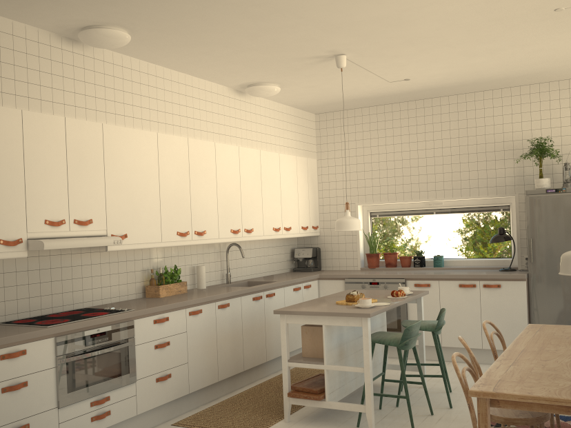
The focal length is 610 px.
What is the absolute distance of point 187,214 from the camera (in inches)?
214

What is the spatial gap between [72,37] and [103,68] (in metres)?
0.33

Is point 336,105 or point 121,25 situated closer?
point 121,25

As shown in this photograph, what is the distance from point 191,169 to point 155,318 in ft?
4.79

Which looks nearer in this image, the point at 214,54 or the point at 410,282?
the point at 214,54

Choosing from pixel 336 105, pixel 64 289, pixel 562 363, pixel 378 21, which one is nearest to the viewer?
pixel 562 363

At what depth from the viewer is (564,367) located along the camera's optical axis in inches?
115

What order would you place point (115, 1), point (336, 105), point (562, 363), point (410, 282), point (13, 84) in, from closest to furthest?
point (562, 363) → point (115, 1) → point (13, 84) → point (410, 282) → point (336, 105)

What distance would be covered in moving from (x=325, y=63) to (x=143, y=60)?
154 centimetres

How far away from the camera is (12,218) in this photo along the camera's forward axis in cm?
392

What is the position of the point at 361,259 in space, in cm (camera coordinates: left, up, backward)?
(-93, -56, -746)

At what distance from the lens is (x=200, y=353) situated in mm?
5129

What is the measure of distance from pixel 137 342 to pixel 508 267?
13.4 feet

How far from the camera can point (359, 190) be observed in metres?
7.42

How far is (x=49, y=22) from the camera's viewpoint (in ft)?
13.4

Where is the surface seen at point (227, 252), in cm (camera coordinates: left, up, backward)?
(60, -40, -635)

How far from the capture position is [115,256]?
16.8 feet

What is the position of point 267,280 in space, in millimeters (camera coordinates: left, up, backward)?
(186, -710, -6482)

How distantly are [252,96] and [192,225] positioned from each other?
173 cm

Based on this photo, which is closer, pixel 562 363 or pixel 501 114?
pixel 562 363

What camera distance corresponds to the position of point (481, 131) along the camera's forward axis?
22.0ft

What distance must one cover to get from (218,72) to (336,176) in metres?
2.53

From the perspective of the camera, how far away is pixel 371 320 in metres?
5.30
